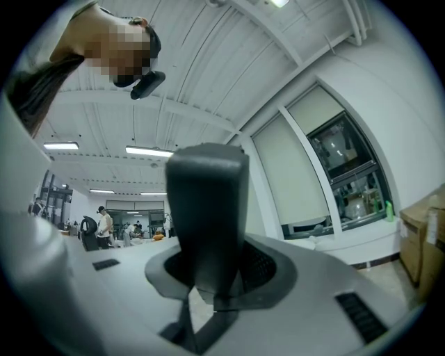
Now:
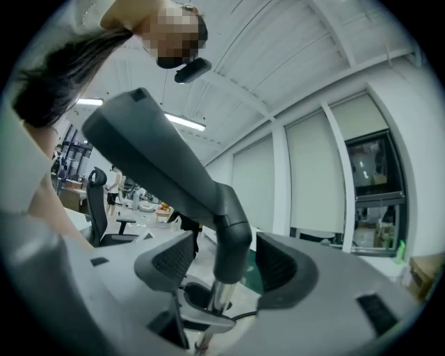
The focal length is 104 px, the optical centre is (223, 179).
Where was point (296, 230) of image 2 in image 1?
[288, 226]
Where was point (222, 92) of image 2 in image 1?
[188, 118]
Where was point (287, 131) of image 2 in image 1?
[254, 139]
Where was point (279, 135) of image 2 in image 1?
[248, 146]
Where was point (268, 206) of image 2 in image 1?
[256, 212]
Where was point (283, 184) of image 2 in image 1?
[262, 189]
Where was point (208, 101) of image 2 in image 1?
[177, 129]
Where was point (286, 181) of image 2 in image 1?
[264, 186]
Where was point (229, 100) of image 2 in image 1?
[196, 124]
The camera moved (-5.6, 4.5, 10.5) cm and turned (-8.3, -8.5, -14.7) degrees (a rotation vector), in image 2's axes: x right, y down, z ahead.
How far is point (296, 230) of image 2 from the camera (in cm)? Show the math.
Match in image 1: (288, 226)
Lens distortion: too large to triangulate
Depth by eye ≈ 151.9 cm
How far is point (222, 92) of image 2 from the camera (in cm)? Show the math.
Match in image 1: (188, 118)
Lens distortion: too large to triangulate
Depth by eye ≈ 155.9 cm
